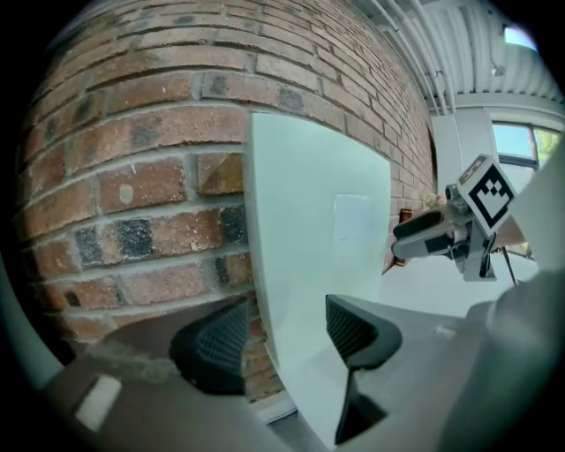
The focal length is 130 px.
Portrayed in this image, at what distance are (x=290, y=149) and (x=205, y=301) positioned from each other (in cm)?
20.2

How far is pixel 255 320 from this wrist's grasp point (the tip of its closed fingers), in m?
0.13

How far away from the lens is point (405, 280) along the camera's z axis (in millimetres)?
341

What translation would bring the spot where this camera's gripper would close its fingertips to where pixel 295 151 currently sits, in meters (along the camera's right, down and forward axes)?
(0.001, -0.126, 0.004)

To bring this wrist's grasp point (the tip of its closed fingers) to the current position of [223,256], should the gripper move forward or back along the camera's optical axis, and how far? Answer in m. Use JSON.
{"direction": "forward", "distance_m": 0.041}

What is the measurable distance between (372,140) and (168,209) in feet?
1.34

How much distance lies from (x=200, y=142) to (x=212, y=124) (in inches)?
0.97

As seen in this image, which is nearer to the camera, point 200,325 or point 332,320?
point 200,325

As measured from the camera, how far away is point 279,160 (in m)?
0.11

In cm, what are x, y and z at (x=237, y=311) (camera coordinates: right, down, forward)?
(-3.0, 5.1, 7.3)

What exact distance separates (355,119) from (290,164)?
9.61 inches

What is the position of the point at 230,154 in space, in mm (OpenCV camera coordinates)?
(-62, -85, 133)

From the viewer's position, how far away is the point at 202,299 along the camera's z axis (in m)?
0.14

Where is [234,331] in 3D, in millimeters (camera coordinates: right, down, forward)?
(-32, 64, 69)

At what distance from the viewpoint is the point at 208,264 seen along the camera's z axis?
143mm

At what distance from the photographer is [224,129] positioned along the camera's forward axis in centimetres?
12.2

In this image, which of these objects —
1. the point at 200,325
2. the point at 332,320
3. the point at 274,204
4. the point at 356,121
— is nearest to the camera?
the point at 200,325

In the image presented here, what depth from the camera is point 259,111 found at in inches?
5.31

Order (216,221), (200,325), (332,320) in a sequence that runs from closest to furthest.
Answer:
(200,325)
(332,320)
(216,221)

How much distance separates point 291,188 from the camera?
0.12 metres

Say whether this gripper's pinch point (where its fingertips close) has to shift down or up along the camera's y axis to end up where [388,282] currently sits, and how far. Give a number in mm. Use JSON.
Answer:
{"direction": "down", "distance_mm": 119}

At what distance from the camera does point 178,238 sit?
0.402ft

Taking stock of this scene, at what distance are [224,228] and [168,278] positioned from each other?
3.65 inches

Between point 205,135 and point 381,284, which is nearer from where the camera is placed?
point 205,135

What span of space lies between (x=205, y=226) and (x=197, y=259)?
1.57 inches

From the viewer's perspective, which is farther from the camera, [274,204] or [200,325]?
[274,204]

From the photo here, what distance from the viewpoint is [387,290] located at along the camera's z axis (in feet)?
1.06
